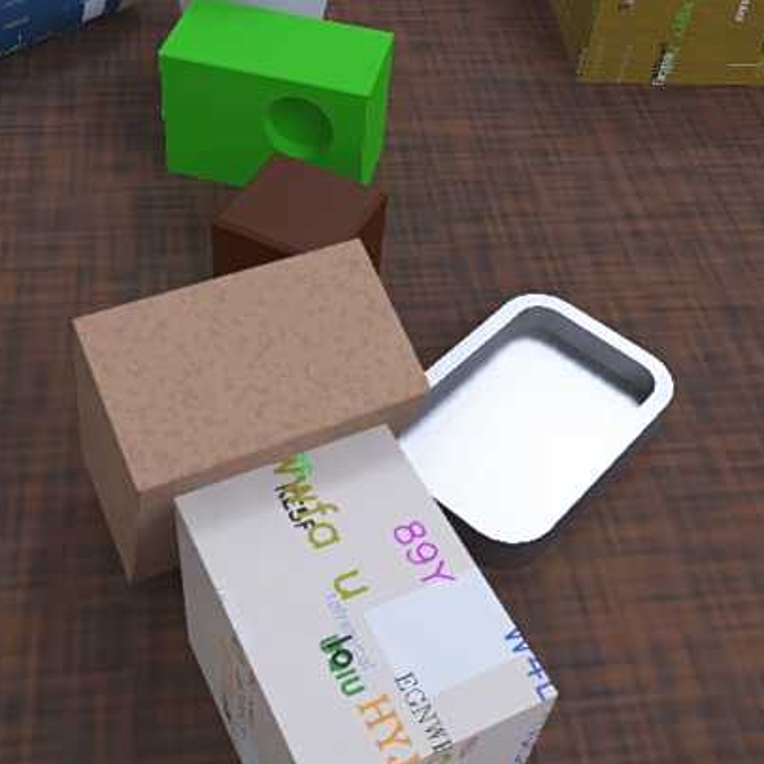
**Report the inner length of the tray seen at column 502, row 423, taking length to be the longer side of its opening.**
roughly 6.9 centimeters

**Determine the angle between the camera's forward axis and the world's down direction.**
roughly 41°

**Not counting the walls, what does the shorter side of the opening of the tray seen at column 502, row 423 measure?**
roughly 4.3 centimeters

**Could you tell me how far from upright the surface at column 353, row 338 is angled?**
roughly 72°

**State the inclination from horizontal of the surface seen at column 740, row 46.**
roughly 90°

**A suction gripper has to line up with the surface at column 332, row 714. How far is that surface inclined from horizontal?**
roughly 0°

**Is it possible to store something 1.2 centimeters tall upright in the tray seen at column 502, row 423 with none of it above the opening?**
no

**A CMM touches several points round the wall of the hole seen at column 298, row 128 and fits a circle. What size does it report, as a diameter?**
roughly 2.2 centimeters

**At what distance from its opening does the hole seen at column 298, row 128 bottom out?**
roughly 0.6 centimeters

